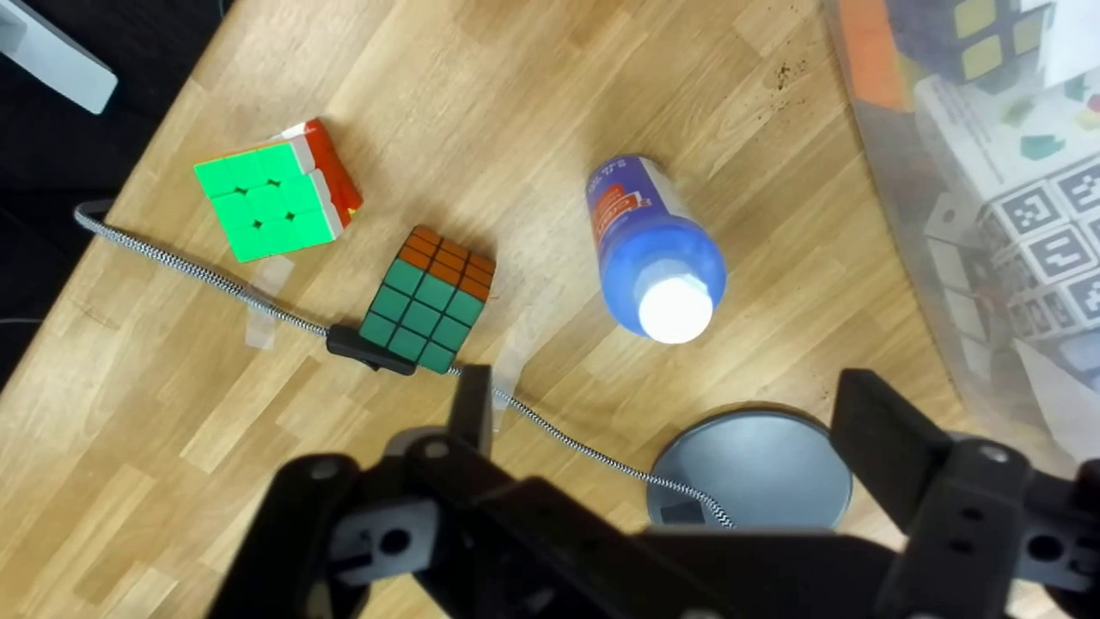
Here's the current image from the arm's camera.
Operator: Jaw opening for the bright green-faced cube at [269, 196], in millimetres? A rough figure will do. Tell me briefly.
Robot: 58 mm wide.
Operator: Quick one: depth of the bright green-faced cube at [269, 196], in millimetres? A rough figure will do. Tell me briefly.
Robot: I'd say 322 mm.
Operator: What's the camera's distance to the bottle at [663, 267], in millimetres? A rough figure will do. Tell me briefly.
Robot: 233 mm or so.
